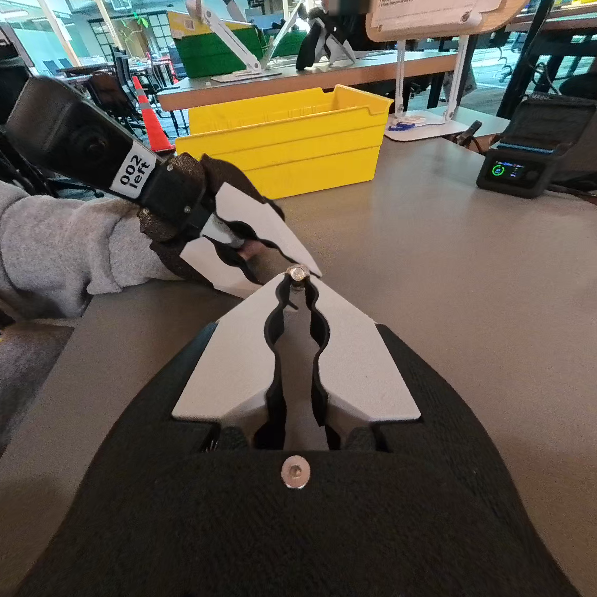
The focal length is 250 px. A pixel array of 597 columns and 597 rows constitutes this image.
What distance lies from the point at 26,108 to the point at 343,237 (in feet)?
0.85

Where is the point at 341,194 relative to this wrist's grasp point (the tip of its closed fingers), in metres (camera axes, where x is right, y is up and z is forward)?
(0.066, 0.144, 0.227)

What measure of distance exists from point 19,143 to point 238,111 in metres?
0.41

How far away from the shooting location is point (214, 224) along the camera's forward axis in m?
0.21

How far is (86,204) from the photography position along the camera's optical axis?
26.1 cm

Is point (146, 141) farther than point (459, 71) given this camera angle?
Yes

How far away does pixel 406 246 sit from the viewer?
278 millimetres

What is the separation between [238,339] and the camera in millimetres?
89

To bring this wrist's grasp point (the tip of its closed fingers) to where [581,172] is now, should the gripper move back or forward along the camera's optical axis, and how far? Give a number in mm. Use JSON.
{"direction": "forward", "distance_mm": 192}

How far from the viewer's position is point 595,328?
18.5cm

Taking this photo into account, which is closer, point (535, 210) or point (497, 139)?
point (535, 210)

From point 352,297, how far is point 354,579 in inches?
7.97

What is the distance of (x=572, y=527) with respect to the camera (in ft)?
0.38

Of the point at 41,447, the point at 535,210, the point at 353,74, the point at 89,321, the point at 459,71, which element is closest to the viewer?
the point at 41,447

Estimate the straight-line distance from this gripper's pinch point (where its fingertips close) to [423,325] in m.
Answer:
0.12

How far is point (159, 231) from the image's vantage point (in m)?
0.20

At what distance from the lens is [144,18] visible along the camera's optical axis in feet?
15.60

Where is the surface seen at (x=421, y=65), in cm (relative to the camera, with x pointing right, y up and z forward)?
(30.4, 57.3, 61.7)

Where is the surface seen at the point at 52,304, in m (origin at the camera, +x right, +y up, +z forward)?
(-0.280, -0.007, 0.285)

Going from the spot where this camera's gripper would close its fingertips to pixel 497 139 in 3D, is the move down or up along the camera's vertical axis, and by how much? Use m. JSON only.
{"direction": "up", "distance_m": 0.306}

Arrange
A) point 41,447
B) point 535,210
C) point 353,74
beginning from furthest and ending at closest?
point 353,74, point 535,210, point 41,447

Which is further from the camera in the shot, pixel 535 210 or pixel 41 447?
pixel 535 210

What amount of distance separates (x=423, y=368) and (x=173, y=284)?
26.3cm

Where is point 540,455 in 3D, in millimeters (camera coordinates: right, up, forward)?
(132, -86, 136)

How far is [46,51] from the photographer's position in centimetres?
425.2

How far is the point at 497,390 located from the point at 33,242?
0.42 m

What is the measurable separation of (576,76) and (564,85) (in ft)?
0.28
